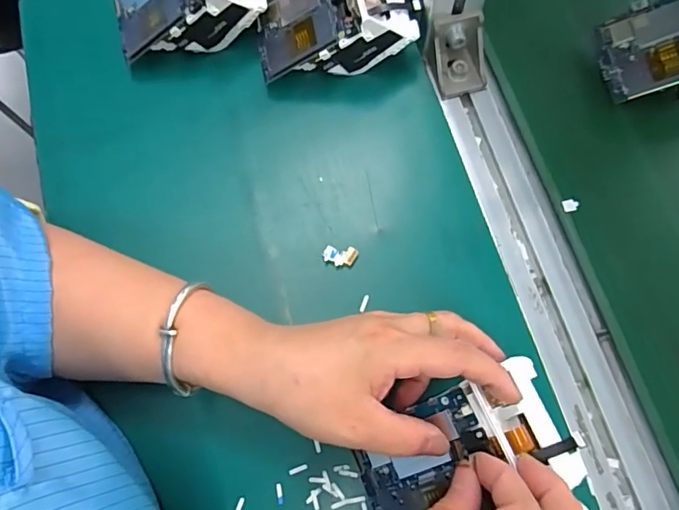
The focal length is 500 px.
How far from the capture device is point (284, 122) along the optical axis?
1.303 ft

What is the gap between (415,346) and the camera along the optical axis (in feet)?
0.82

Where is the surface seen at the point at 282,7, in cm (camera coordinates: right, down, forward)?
(-4.3, -18.6, 37.6)

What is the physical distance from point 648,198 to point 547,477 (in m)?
0.24

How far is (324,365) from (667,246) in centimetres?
28.4

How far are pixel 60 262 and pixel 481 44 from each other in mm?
315

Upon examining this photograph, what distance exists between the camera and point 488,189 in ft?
1.19

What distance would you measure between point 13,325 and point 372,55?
11.11 inches

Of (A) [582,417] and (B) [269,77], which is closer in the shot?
(A) [582,417]

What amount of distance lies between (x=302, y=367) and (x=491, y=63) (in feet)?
0.88

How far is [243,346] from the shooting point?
25.1 centimetres

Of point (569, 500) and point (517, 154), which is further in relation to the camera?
point (517, 154)

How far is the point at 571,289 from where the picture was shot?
1.115 feet

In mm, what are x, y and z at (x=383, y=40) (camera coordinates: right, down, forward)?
(31, -149, 348)

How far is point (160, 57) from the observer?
396 millimetres

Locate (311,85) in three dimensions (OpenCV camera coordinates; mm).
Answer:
(-22, -131, 388)

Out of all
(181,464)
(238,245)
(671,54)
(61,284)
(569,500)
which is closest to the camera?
(569,500)

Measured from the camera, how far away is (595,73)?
388 millimetres

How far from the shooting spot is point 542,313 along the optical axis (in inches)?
12.98

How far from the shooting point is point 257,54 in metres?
0.38

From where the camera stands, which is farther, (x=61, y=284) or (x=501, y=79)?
(x=501, y=79)

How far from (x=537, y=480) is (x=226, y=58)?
1.172 ft

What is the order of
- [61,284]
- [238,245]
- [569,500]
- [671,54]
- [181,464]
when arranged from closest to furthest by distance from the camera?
[569,500]
[61,284]
[181,464]
[671,54]
[238,245]
